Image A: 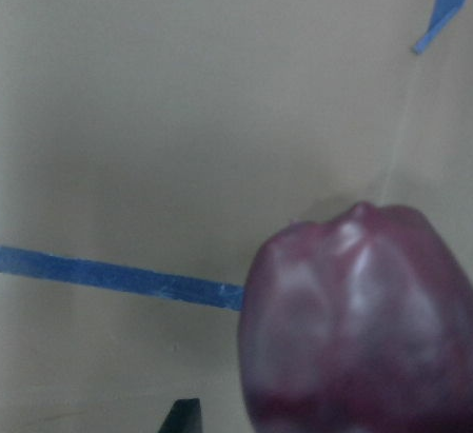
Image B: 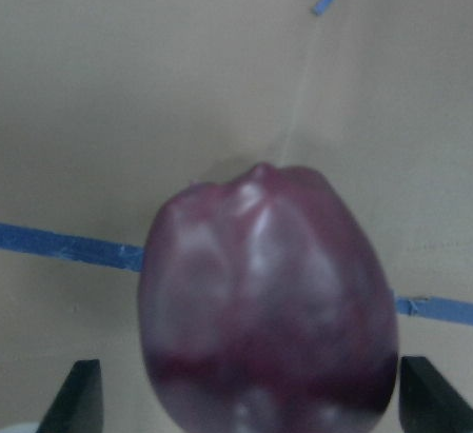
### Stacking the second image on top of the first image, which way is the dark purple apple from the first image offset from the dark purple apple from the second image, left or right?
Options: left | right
right

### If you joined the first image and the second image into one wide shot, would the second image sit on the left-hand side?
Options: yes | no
no

